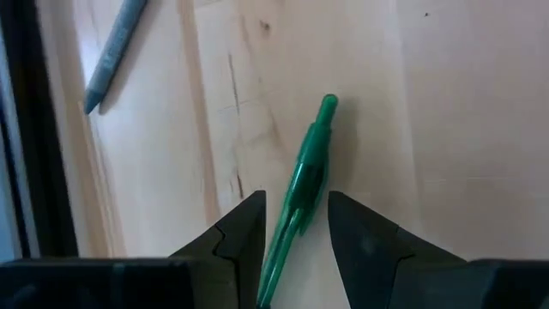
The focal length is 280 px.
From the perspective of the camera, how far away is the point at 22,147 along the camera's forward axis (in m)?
0.152

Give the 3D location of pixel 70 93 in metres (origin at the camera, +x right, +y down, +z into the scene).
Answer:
(-0.115, -0.035, 0.153)

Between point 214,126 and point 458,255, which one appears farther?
point 214,126

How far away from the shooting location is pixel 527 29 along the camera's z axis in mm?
95

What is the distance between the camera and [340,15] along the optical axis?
0.111m

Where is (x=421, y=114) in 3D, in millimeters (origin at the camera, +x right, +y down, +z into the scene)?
(56, -16, 106)

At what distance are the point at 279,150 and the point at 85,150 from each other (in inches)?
4.42

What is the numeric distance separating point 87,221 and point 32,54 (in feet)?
0.326

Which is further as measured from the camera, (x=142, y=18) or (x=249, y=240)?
(x=142, y=18)

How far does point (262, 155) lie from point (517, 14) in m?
0.107

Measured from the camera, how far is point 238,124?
128mm

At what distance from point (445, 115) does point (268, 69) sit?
0.240 feet

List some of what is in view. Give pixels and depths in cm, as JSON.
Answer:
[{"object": "green pen", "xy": [302, 185], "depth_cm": 11.2}]

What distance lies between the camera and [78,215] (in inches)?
6.28

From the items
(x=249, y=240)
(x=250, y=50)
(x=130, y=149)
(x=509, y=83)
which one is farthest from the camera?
(x=130, y=149)

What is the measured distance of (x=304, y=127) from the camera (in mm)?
119

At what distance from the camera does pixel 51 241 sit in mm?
158

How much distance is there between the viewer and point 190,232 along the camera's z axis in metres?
0.140
